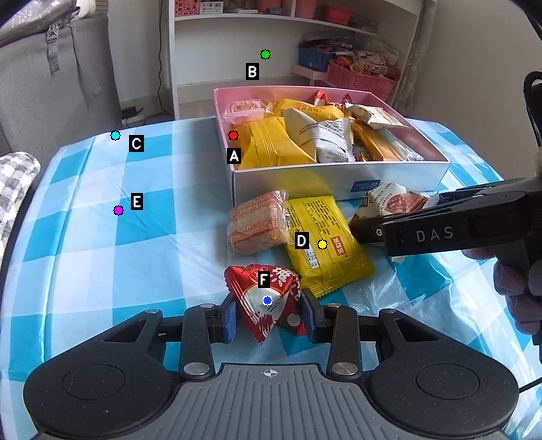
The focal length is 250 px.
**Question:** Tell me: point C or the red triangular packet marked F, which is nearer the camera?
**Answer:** the red triangular packet marked F

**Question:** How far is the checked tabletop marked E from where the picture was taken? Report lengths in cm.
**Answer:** 20.2 centimetres

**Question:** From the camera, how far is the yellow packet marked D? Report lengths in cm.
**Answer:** 17.8 centimetres

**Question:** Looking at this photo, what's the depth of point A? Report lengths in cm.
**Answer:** 25.2 centimetres

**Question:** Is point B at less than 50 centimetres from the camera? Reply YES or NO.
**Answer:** NO

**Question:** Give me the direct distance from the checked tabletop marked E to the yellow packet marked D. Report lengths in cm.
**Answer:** 18.0 centimetres

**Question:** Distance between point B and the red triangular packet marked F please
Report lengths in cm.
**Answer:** 127.4 centimetres

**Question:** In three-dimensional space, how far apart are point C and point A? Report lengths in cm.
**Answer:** 17.9 centimetres

